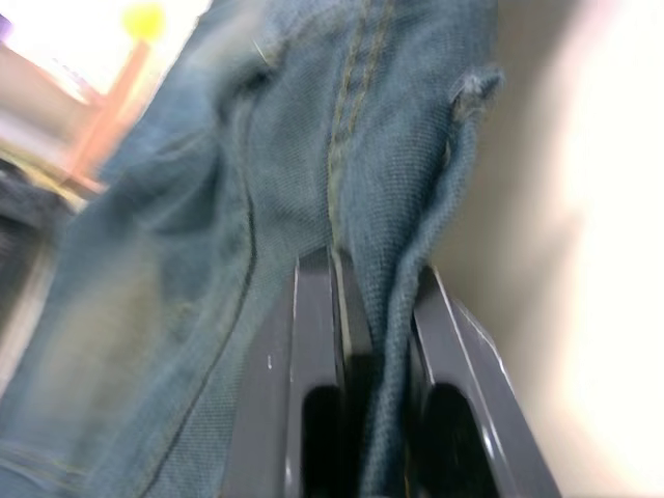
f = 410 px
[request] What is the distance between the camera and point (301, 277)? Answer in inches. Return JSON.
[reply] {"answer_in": 2.8}
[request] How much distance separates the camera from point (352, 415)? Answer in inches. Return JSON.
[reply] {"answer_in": 2.4}
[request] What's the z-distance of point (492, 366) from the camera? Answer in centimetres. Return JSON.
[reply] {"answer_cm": 6.0}
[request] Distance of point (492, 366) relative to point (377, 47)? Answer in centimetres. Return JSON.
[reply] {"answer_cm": 8.4}
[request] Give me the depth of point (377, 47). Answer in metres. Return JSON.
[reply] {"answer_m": 0.106}
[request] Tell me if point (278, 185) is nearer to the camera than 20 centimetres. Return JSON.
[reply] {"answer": true}
